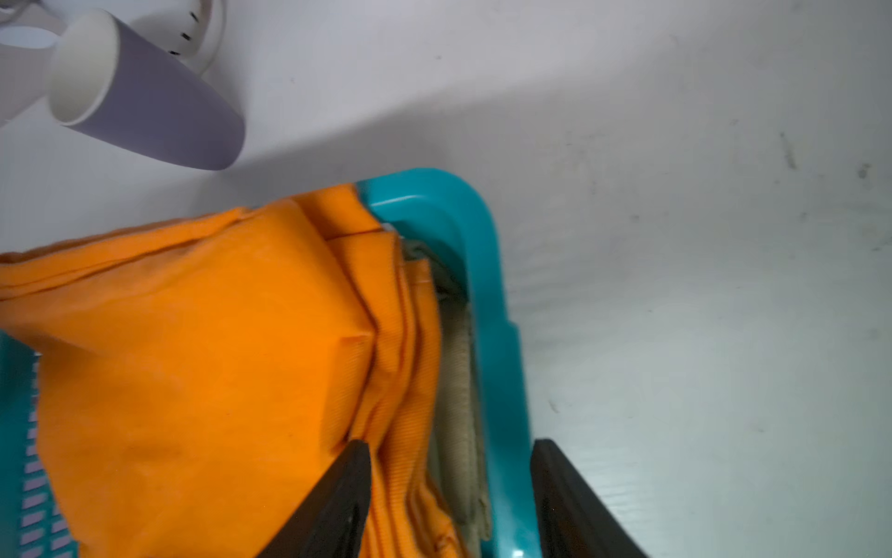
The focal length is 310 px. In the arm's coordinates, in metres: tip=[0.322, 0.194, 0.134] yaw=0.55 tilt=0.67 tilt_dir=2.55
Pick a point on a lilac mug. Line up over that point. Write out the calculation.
Lilac mug: at (125, 96)
Spot straight below the gripper: (503, 384)
Offset right in the picture: about -0.231 m
Offset up in the picture: about 0.174 m
Picture right, in the arm's axes = (cos(yaw), sin(yaw)) = (cos(0.55), sin(0.55)) = (0.853, 0.523)
Picture up, in the arm's axes = (-sin(yaw), cos(yaw)) = (-0.523, 0.853)
Move = offset right * picture right + offset up * picture up = -0.231 * (0.853, 0.523) + 0.174 * (-0.523, 0.853) = (-0.288, 0.028) m
New position = tip + move = (0.322, 0.194) + (-0.288, 0.028) = (0.034, 0.222) m
Length of the move = sqrt((-0.288)^2 + 0.028^2) = 0.289 m
Lined up before the move (within 0.02 m)? 0.289 >= 0.02, so no
